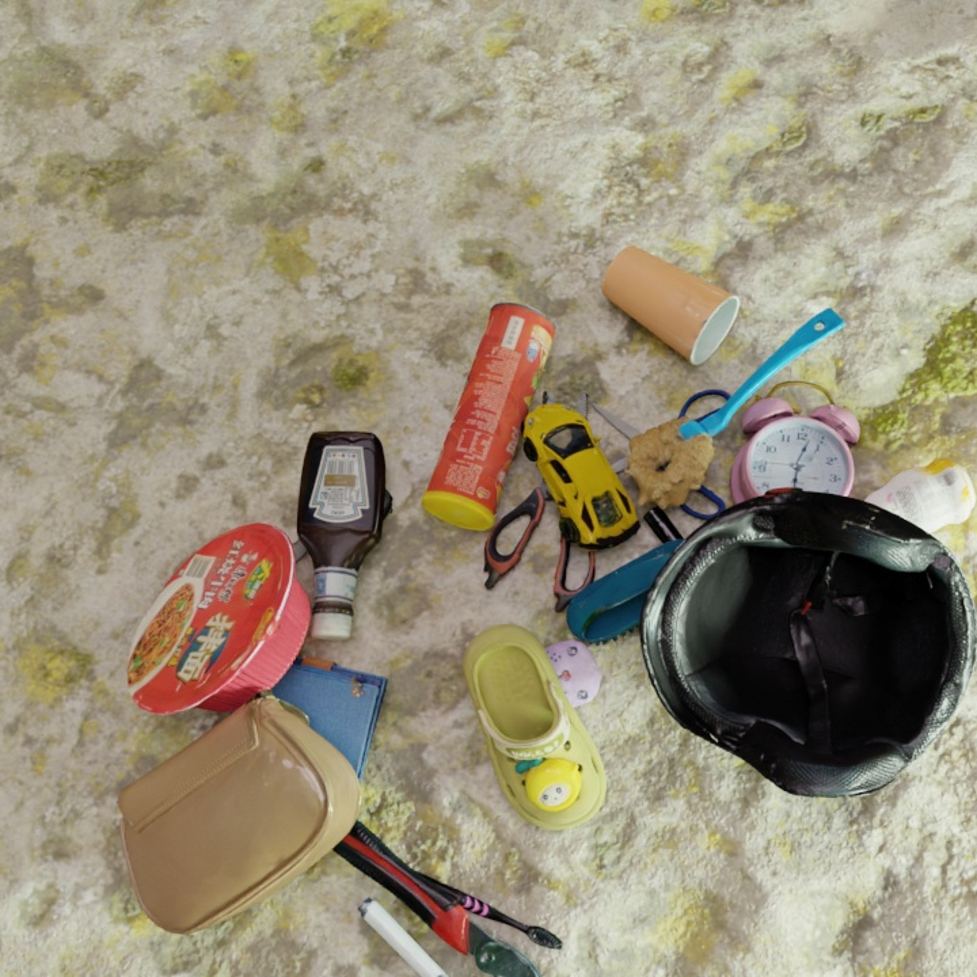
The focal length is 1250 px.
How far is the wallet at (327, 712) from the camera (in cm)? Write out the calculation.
Edges: (269, 692), (377, 721)
Actual span parallel to the image plane ~ 10.1 cm
Span in pixels = sqrt((377 - 269)**2 + (721 - 692)**2) = 112 px
Depth = focal length * actual span / span in pixels = 1250 * 10.1 / 112 = 112.7 cm
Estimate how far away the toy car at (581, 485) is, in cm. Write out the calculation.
Edges: (541, 403), (613, 546)
Actual span parallel to the image plane ~ 15.0 cm
Span in pixels = sqrt((613 - 541)**2 + (546 - 403)**2) = 160 px
Depth = focal length * actual span / span in pixels = 1250 * 15.0 / 160 = 117.2 cm
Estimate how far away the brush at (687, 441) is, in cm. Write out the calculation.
Edges: (830, 308), (646, 509)
Actual span parallel to the image plane ~ 25.5 cm
Span in pixels = sqrt((830 - 646)**2 + (509 - 308)**2) = 273 px
Depth = focal length * actual span / span in pixels = 1250 * 25.5 / 273 = 116.8 cm
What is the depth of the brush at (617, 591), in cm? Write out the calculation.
Edges: (567, 608), (680, 544)
Actual span parallel to the image plane ~ 11.8 cm
Span in pixels = sqrt((680 - 567)**2 + (608 - 544)**2) = 130 px
Depth = focal length * actual span / span in pixels = 1250 * 11.8 / 130 = 113.5 cm
